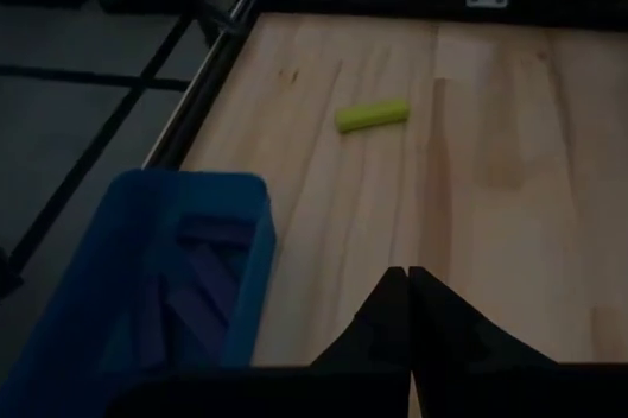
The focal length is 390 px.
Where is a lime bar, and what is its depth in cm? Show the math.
Location: (370, 114)
Edges: (336, 122), (409, 107)
Apparent size = sqrt((409 - 336)^2 + (122 - 107)^2) = 75 px
Physical size ≈ 7.7 cm
Depth = focal length * physical size / apparent size = 390 * 7.7 / 75 = 40.0 cm
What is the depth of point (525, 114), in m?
0.410
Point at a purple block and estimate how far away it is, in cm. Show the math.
Location: (196, 315)
Edges: (191, 330), (213, 313)
Apparent size = sqrt((213 - 191)^2 + (330 - 313)^2) = 28 px
Physical size ≈ 2.0 cm
Depth = focal length * physical size / apparent size = 390 * 2.0 / 28 = 27.9 cm
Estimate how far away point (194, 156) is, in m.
0.395
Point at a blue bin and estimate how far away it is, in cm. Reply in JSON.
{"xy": [75, 368], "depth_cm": 26.7}
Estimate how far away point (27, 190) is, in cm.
146.3
